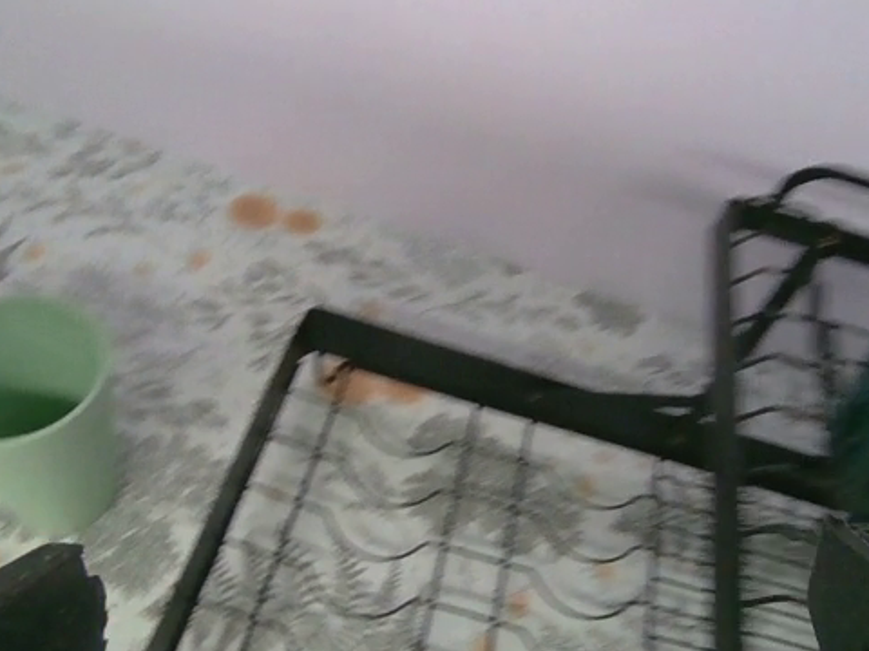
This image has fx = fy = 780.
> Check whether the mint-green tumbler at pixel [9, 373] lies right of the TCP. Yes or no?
no
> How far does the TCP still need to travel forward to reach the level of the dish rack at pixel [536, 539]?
31 centimeters
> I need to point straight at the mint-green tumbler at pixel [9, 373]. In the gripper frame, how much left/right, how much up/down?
left 25 centimeters, down 14 centimeters
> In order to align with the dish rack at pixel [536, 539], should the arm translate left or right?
right
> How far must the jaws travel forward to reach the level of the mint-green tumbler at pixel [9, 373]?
28 centimeters
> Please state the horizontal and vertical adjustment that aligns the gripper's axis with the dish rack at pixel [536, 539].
right 4 centimeters, down 28 centimeters
